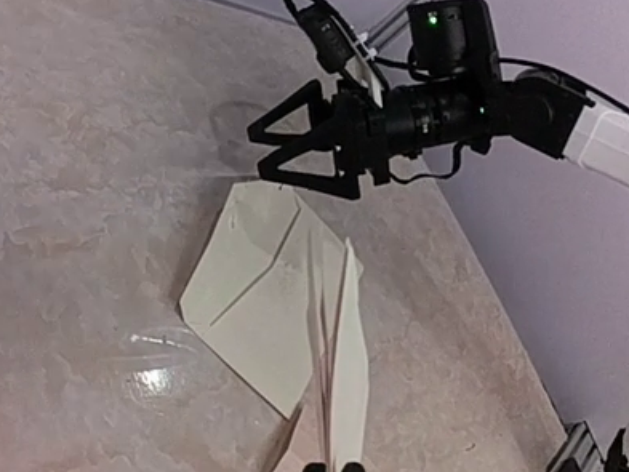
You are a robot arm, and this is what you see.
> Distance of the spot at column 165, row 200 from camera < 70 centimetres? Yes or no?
yes
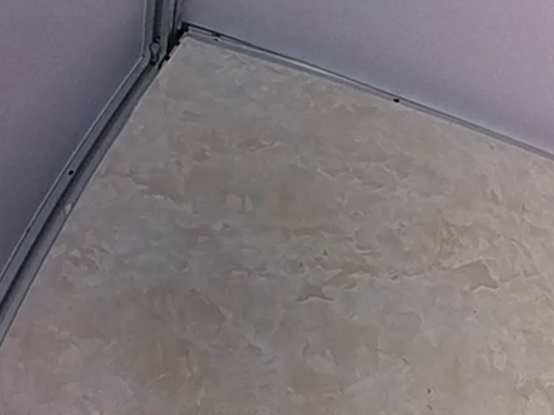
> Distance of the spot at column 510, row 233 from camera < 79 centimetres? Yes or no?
yes
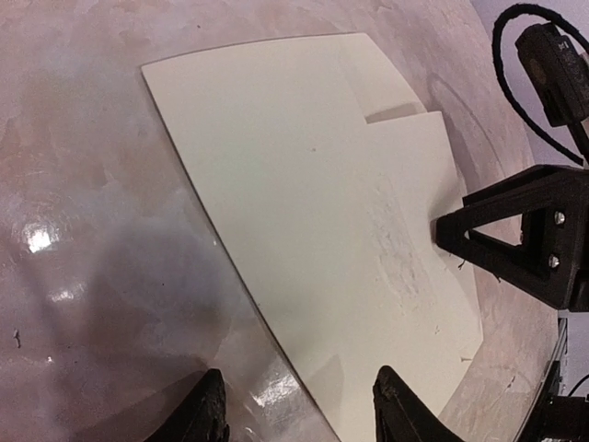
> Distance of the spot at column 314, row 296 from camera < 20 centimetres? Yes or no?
yes
